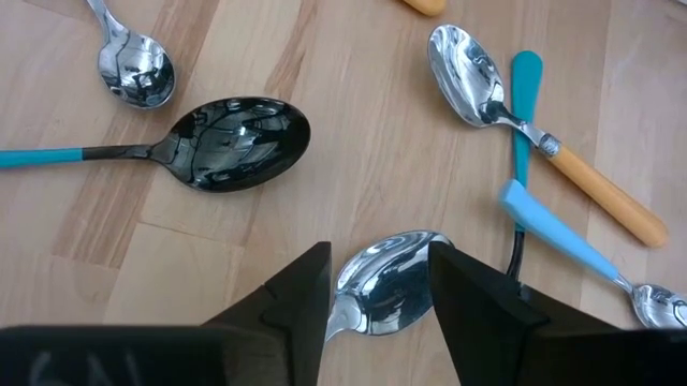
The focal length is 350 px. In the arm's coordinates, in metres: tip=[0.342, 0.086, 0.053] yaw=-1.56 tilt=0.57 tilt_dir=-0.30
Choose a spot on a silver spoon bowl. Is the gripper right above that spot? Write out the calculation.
Silver spoon bowl: pixel (389, 271)
Going straight down, the gripper lands at: (344, 255)
Error right in the picture ≈ 0.018 m
Error up in the picture ≈ -0.007 m
Picture right, in the arm's axes = (cos(yaw), sin(yaw)) = (cos(-1.56), sin(-1.56)) = (0.011, -1.000)
Picture up, in the arm's axes = (-sin(yaw), cos(yaw)) = (1.000, 0.011)
Move = error right × picture right + error up × picture up = 0.018 × (0.011, -1.000) + (-0.007) × (1.000, 0.011) = (-0.007, -0.018) m
Target = tip + move = (0.342, 0.086) + (-0.007, -0.018) = (0.335, 0.068) m
Distance to move = √((-0.007)² + (-0.018)²) = 0.019 m
Lined up (within 0.02 m)? 0.019 < 0.02, so yes
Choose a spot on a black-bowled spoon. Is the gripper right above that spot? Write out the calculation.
Black-bowled spoon: pixel (232, 144)
Going straight down, the gripper lands at: (344, 255)
Error right in the picture ≈ -0.052 m
Error up in the picture ≈ 0.045 m
Picture right, in the arm's axes = (cos(yaw), sin(yaw)) = (cos(-1.56), sin(-1.56)) = (0.011, -1.000)
Picture up, in the arm's axes = (-sin(yaw), cos(yaw)) = (1.000, 0.011)
Move = error right × picture right + error up × picture up = -0.052 × (0.011, -1.000) + 0.045 × (1.000, 0.011) = (0.044, 0.052) m
Target = tip + move = (0.342, 0.086) + (0.044, 0.052) = (0.386, 0.138) m
Distance to move = √(0.044² + 0.052²) = 0.068 m
Lined up (within 0.02 m)? 0.068 ≥ 0.02, so no
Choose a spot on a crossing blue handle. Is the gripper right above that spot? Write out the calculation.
Crossing blue handle: pixel (524, 97)
Going straight down, the gripper lands at: (344, 255)
Error right in the picture ≈ 0.109 m
Error up in the picture ≈ 0.093 m
Picture right, in the arm's axes = (cos(yaw), sin(yaw)) = (cos(-1.56), sin(-1.56)) = (0.011, -1.000)
Picture up, in the arm's axes = (-sin(yaw), cos(yaw)) = (1.000, 0.011)
Move = error right × picture right + error up × picture up = 0.109 × (0.011, -1.000) + 0.093 × (1.000, 0.011) = (0.094, -0.108) m
Target = tip + move = (0.342, 0.086) + (0.094, -0.108) = (0.436, -0.022) m
Distance to move = √(0.094² + (-0.108)²) = 0.143 m
Lined up (within 0.02 m)? 0.143 ≥ 0.02, so no
